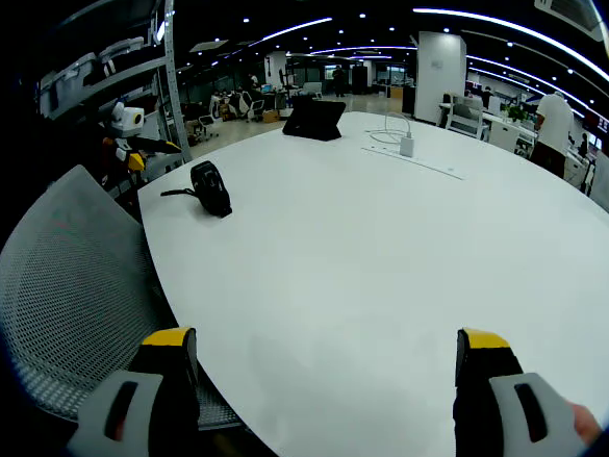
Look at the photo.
nearest to cam (pixel x=193, y=280|the tape measure at x=210, y=189): pixel x=193, y=280
depth to pixel x=197, y=308: 22.7 cm
the tape measure at x=210, y=189 distance from pixel x=448, y=140: 87.2 cm
which nearer pixel x=391, y=119 or pixel x=247, y=386: pixel x=247, y=386
spatial distance pixel x=295, y=66 to pixel x=197, y=308: 702.6 cm
closer to viewer pixel x=448, y=140 vs pixel x=295, y=66: pixel x=448, y=140
sensor-to-pixel x=503, y=175 distance: 45.3 cm
est. distance pixel x=247, y=386 to pixel x=193, y=280: 15.9 cm
